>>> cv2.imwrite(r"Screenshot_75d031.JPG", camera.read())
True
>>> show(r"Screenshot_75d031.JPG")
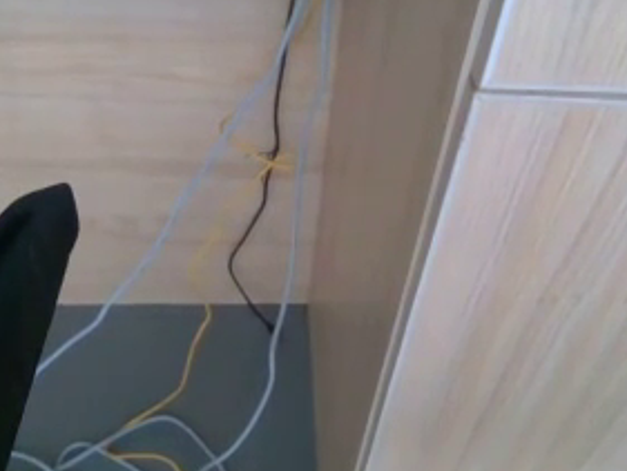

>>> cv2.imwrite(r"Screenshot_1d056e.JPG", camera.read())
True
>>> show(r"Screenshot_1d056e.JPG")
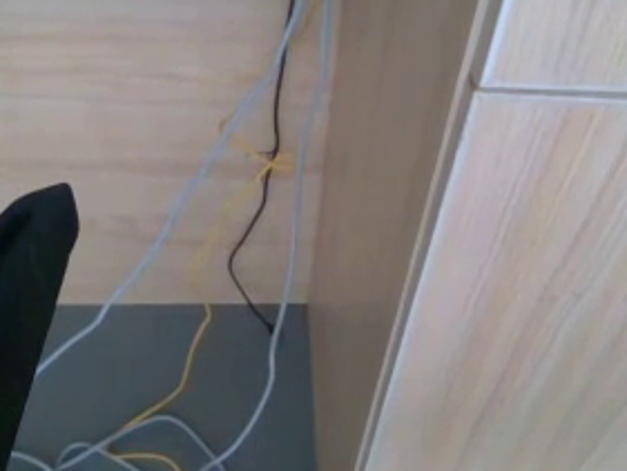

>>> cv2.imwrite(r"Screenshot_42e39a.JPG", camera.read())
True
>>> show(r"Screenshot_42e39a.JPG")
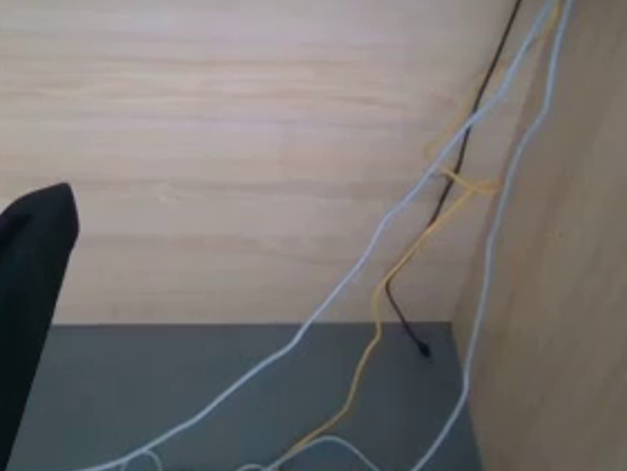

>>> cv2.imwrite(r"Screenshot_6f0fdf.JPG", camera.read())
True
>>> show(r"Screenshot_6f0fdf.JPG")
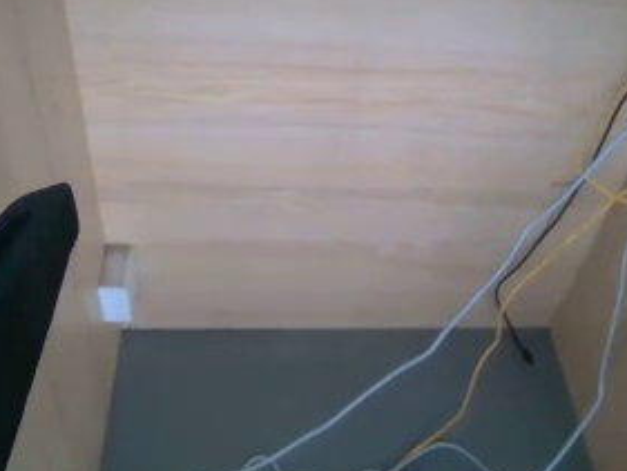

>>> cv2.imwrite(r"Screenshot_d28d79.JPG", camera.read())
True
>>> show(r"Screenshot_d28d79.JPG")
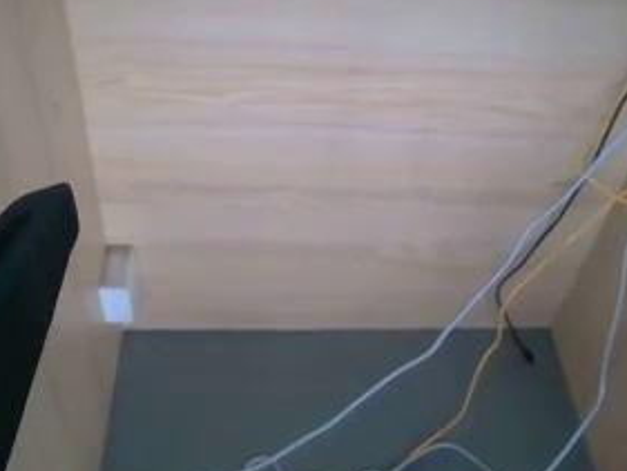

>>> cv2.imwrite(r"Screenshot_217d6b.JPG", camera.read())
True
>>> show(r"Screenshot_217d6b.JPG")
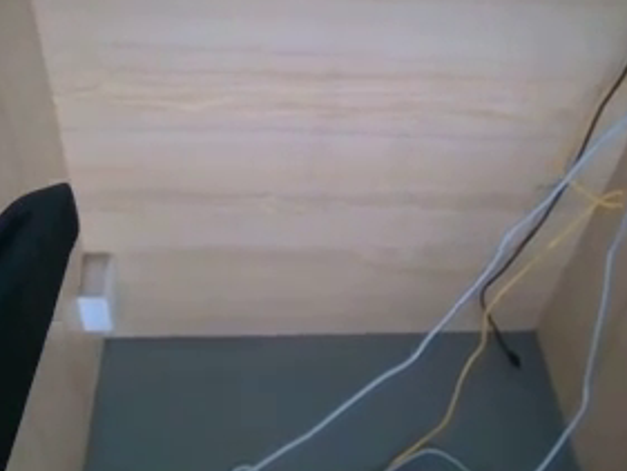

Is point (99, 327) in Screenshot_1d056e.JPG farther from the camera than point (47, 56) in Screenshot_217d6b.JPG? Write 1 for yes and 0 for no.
1

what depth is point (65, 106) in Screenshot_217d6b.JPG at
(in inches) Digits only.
33.3

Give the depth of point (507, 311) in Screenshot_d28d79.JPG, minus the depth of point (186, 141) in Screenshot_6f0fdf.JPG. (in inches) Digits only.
10.8

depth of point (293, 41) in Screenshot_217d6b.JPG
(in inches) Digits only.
32.2

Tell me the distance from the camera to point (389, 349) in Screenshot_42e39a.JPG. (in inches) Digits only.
46.6

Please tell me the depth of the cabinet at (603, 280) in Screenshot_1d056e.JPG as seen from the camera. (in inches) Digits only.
19.6

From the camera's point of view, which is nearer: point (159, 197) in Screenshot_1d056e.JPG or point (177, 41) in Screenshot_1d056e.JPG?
point (177, 41) in Screenshot_1d056e.JPG

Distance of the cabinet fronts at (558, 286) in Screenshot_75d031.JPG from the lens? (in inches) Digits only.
19.7

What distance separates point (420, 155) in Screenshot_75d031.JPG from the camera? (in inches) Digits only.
18.7

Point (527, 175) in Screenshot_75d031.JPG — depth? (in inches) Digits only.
16.8

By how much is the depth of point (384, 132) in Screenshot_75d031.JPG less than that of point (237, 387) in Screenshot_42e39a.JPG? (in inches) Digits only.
21.3

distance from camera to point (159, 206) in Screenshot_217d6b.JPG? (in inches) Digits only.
38.0

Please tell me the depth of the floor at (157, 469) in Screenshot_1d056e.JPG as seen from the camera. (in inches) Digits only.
40.9

